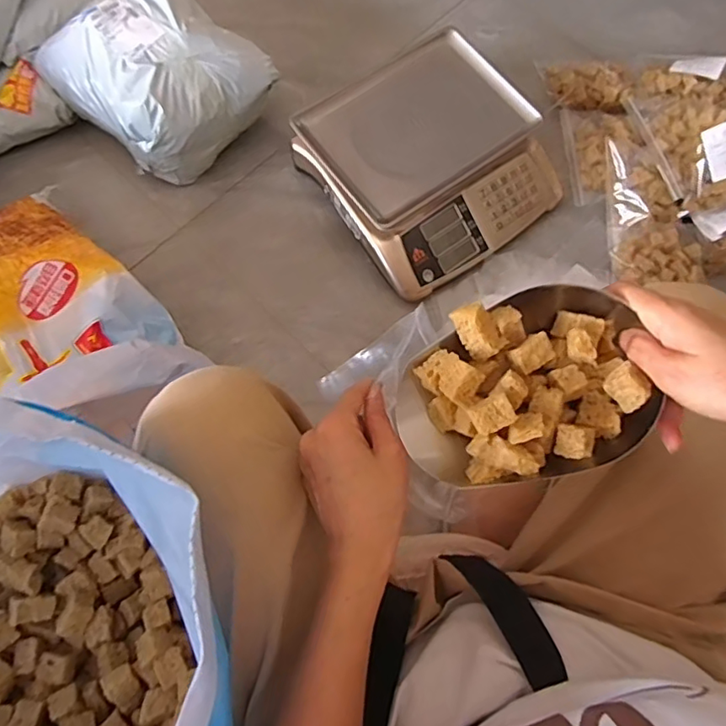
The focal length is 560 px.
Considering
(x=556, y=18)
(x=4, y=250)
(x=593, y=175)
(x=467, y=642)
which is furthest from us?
(x=556, y=18)

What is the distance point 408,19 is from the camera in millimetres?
1087

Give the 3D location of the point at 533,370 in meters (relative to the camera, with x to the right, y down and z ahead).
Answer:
(0.110, 0.005, 0.362)

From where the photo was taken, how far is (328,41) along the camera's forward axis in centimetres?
108.8

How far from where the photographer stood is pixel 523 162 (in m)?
0.878

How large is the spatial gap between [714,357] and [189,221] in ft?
2.722

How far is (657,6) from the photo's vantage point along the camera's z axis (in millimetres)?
1112

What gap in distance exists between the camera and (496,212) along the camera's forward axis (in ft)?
2.911

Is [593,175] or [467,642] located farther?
[593,175]

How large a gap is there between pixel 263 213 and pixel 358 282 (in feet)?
0.670

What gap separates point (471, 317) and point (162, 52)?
726mm

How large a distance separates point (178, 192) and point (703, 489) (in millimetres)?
869

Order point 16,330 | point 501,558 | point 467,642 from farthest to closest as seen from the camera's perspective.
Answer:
point 16,330
point 501,558
point 467,642

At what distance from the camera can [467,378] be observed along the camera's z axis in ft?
1.151

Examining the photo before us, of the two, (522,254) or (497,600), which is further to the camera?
(522,254)

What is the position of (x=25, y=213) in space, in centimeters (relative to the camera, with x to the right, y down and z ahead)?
(-45.8, -20.3, 76.3)

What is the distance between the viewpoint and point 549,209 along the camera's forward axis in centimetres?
90.1

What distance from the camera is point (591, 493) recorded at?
46.0cm

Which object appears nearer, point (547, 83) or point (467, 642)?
point (467, 642)

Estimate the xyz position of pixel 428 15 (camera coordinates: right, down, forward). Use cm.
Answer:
(12.7, -67.4, 109.0)

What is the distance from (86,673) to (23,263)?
480 millimetres

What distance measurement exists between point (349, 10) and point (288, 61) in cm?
15.5

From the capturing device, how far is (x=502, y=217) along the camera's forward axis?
89.1cm
